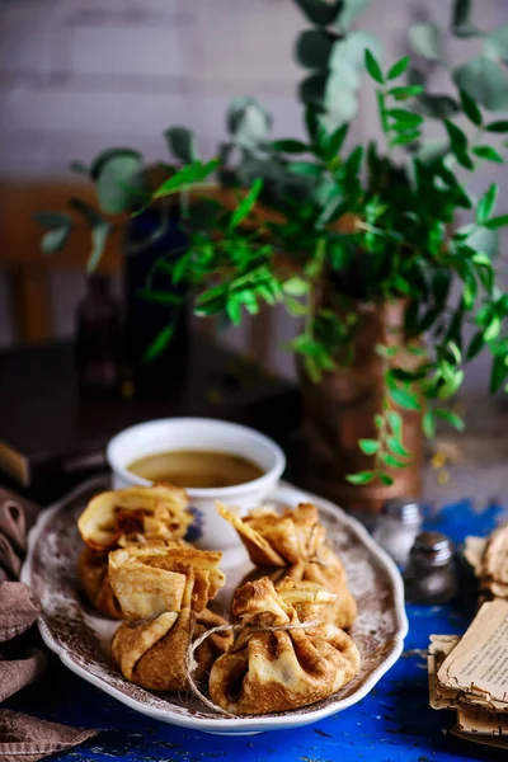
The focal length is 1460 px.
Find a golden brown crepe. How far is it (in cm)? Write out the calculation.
Pixel: (281, 652)
Endpoints: (219, 705), (329, 594)
Size in pixels = sqrt((329 - 219)**2 + (705 - 594)**2) = 156 px
Real size ~ 9.7 cm
Depth = focal length * real size / size in pixels = 1460 * 9.7 / 156 = 90.8 cm
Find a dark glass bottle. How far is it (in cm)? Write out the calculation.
Pixel: (153, 314)
Endpoints: (153, 207), (153, 395)
Size in pixels = 395 - 207 = 188 px
Real size ~ 17.0 cm
Depth = focal length * real size / size in pixels = 1460 * 17.0 / 188 = 132.0 cm
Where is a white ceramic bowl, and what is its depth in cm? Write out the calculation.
Pixel: (202, 441)
Endpoints: (113, 437), (269, 492)
Size in pixels = sqrt((269 - 113)**2 + (492 - 437)**2) = 165 px
Real size ~ 12.7 cm
Depth = focal length * real size / size in pixels = 1460 * 12.7 / 165 = 112.4 cm
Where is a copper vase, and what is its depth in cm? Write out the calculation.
Pixel: (356, 418)
Endpoints: (348, 509), (371, 306)
Size in pixels = sqrt((371 - 348)**2 + (509 - 306)**2) = 204 px
Real size ~ 16.4 cm
Depth = focal length * real size / size in pixels = 1460 * 16.4 / 204 = 117.4 cm
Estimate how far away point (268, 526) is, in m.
1.00
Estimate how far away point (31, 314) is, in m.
1.68
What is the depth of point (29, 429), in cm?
120.0
